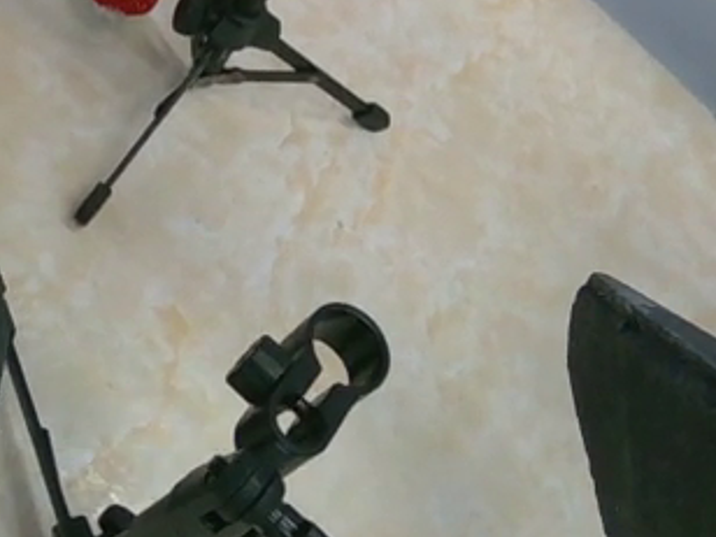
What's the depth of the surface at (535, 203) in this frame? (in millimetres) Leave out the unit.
626
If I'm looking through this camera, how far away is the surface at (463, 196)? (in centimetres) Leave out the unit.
60.0
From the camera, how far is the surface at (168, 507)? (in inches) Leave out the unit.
11.0
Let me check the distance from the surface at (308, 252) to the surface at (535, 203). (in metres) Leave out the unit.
0.168
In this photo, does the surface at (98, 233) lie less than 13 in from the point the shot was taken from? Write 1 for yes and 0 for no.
0
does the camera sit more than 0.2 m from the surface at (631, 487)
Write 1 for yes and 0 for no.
0
